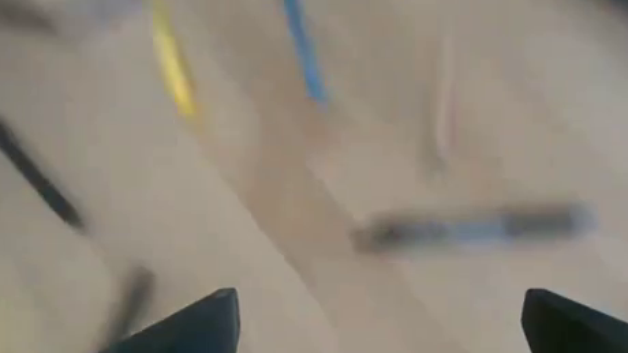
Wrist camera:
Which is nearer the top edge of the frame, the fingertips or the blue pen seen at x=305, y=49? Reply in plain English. The blue pen seen at x=305, y=49 is closer to the top edge than the fingertips.
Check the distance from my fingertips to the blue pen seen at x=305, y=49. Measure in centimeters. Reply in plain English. I'd put it at 26.8 cm.
